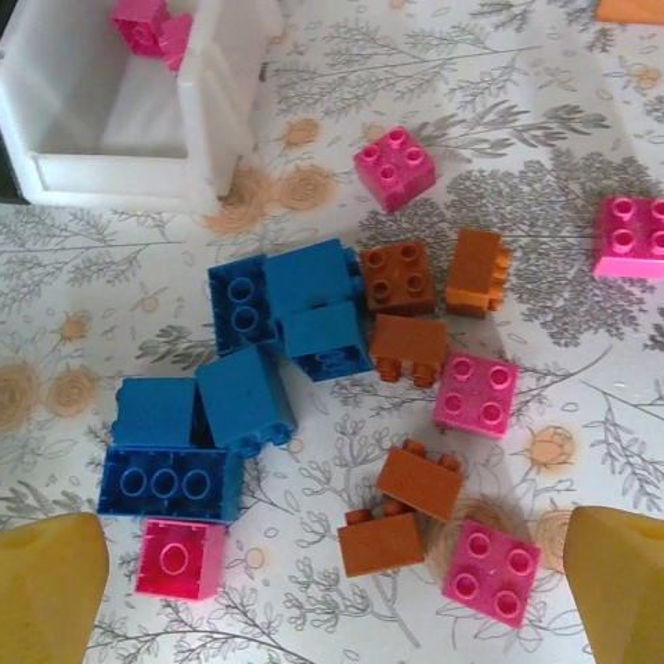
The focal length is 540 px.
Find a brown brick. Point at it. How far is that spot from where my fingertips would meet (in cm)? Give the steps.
Where the fingertips would meet: pixel (336, 537), depth ~ 9.3 cm
Brown brick: pixel (382, 541), depth ~ 21.1 cm
Forward = object depth - fingertip depth = 21.1 - 9.3 = 11.8 cm
Right of the fingertips ~ 2.0 cm
Down from the fingertips ~ 4.7 cm
Distance = sqrt(forward**2 + right**2 + down**2) = sqrt(11.8**2 + 2.0**2 + 4.7**2) = 12.9 cm
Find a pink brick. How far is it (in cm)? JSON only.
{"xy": [491, 572], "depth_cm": 21.0}
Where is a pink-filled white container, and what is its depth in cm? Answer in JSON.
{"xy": [116, 111], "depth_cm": 35.4}
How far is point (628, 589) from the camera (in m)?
0.076
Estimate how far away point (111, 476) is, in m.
0.255
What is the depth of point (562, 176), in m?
0.278
